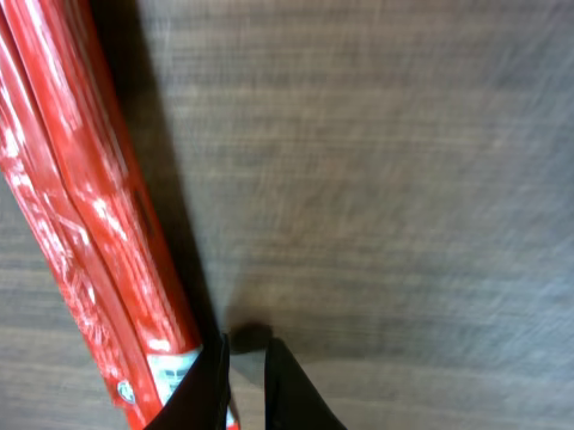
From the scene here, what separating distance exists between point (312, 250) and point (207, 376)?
0.113 feet

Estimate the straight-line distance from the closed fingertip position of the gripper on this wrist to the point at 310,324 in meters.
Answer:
0.018

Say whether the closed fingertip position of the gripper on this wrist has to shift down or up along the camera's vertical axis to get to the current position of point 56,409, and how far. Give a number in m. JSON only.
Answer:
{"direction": "down", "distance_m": 0.027}

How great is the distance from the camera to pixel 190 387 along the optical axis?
0.216ft

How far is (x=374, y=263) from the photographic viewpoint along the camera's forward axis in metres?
0.087

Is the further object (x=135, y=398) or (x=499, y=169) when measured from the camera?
(x=135, y=398)

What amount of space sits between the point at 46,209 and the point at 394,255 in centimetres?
7.6

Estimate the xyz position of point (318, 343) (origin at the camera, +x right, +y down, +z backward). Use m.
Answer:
(0.008, 0.032, -0.097)

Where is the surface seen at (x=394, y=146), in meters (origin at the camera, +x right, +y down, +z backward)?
(0.020, -0.013, -0.077)

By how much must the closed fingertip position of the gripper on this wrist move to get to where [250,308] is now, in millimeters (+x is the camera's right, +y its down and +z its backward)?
(1, -12, 0)

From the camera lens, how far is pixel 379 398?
0.103 metres

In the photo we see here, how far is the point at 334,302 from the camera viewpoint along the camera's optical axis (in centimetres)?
9.2

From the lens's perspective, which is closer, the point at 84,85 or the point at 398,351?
the point at 84,85

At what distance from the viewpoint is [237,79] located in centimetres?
7.4

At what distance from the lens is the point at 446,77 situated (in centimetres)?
7.2

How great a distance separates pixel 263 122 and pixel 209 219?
0.081 ft

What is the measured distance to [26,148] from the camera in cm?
7.4

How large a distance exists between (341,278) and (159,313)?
42mm

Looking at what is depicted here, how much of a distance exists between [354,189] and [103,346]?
73 mm

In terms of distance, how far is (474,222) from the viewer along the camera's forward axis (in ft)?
0.270

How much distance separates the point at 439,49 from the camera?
7.0 centimetres

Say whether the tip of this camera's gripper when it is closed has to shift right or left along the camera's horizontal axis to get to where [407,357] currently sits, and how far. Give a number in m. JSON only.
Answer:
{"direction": "right", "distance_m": 0.039}

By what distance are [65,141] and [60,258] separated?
2.9 centimetres

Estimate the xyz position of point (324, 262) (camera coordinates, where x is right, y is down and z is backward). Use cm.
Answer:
(0.8, 1.1, -8.8)
